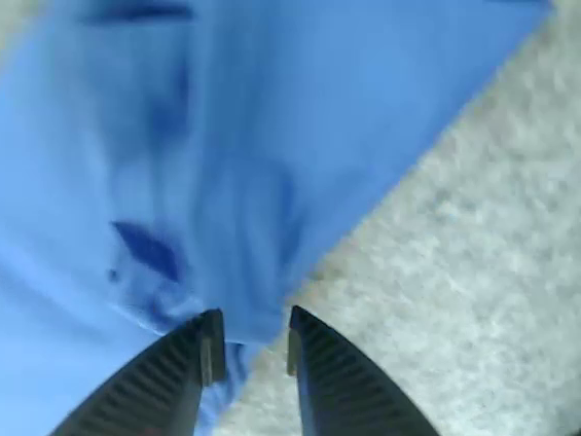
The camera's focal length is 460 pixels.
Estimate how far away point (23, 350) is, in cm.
19.5
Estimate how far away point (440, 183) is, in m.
0.169
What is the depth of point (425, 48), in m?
0.135
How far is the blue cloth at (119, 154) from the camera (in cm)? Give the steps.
Actual span ~ 12.4 cm
Edges: (3, 61), (291, 291)
Span in the image = sqrt((291 - 3)**2 + (291 - 61)**2) = 369 px
Distance = focal length * actual span / span in the image = 460 * 12.4 / 369 = 15.5 cm
